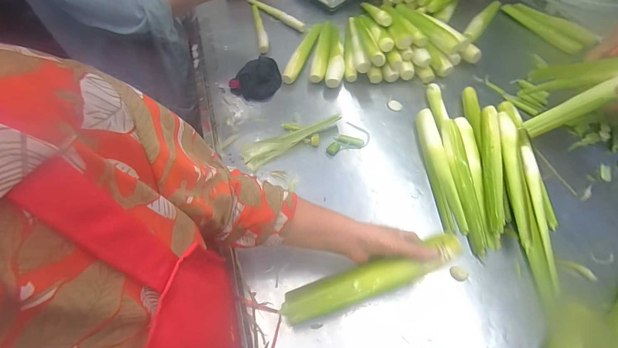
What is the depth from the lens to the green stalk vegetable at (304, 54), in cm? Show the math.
Edges: (317, 23), (286, 84)
Real size across the view: about 18.4 cm
Size in the image = sqrt((317 - 286)^2 + (84 - 23)^2) = 68 px
Focal length: about 290 px
Depth = focal length * real size / size in the image = 290 * 18.4 / 68 = 78.5 cm
